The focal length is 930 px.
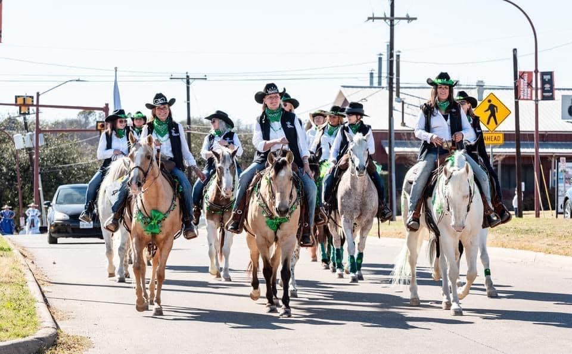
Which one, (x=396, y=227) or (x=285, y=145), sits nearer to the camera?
(x=285, y=145)

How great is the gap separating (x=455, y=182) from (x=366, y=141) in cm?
386

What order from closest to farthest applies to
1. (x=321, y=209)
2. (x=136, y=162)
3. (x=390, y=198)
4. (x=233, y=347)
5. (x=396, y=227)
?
(x=233, y=347) < (x=136, y=162) < (x=321, y=209) < (x=396, y=227) < (x=390, y=198)

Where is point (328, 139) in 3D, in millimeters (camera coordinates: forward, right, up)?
(18094, 825, 732)

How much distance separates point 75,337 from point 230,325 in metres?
1.92

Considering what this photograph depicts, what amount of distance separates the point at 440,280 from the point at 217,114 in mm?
5010

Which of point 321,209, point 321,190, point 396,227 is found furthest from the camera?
point 396,227

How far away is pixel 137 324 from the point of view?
36.4 feet

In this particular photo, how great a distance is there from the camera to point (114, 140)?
55.1 feet

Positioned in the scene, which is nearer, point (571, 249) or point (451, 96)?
point (451, 96)

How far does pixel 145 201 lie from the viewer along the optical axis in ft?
39.2

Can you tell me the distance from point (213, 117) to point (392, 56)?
32.4 m

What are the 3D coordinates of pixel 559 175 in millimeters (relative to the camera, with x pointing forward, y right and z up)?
(41688, 12212, 66)

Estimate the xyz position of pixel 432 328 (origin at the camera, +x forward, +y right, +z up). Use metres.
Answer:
(10.49, 1.64, -1.70)

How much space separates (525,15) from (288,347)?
2634cm

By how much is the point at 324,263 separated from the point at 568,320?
315 inches

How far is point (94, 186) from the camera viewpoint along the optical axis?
17094 mm

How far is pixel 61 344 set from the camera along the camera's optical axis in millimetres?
9453

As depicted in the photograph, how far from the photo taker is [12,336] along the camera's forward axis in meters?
9.02

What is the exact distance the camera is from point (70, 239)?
3475cm

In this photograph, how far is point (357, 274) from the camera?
1596 cm

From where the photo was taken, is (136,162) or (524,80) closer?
(136,162)

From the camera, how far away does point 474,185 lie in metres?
12.1
